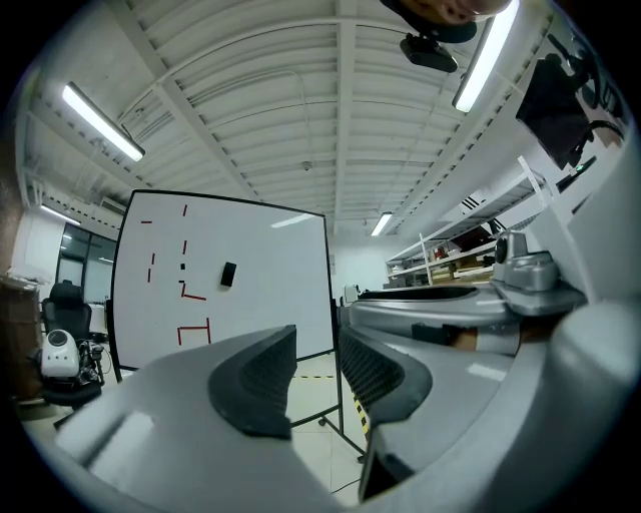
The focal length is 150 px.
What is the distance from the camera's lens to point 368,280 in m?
4.07

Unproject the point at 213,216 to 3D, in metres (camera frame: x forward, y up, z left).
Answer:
(0.679, 0.196, 0.544)

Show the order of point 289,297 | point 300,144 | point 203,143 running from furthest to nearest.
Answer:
1. point 300,144
2. point 203,143
3. point 289,297

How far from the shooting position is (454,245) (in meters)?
2.75

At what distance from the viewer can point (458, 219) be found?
5.058 ft

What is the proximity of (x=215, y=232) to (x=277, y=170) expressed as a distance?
1.80m

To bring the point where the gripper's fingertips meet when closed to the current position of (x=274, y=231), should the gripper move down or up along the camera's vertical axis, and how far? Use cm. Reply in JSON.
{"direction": "up", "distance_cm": 18.3}

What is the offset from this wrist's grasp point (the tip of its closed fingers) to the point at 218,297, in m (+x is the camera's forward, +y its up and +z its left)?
(0.511, -0.146, 0.477)

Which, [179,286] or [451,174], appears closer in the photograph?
[179,286]

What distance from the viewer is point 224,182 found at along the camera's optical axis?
6.930ft

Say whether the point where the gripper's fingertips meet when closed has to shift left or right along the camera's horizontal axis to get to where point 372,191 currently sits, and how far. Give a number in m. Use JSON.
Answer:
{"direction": "right", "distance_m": 1.018}

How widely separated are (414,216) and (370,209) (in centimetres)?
130.3

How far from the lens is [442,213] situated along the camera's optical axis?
275.4 cm

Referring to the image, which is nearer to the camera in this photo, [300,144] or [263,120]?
[263,120]

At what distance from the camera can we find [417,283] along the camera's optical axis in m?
3.77

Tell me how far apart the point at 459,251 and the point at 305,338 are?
2.19 metres

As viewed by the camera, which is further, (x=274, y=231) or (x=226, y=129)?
(x=226, y=129)

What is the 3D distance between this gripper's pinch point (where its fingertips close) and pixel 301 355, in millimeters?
819

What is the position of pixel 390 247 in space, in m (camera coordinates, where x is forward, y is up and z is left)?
(4.266, 0.201, -2.128)

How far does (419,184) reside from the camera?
93.76 inches

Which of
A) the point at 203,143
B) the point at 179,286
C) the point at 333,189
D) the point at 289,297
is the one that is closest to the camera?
the point at 179,286

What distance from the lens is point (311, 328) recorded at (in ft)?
2.68

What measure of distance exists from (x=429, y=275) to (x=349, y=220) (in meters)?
2.26

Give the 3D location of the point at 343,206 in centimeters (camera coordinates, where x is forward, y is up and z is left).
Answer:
(319.6, 104.8, -52.8)

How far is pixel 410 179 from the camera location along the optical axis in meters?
2.32

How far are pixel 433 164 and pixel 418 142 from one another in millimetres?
616

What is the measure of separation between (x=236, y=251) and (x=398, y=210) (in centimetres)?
368.3
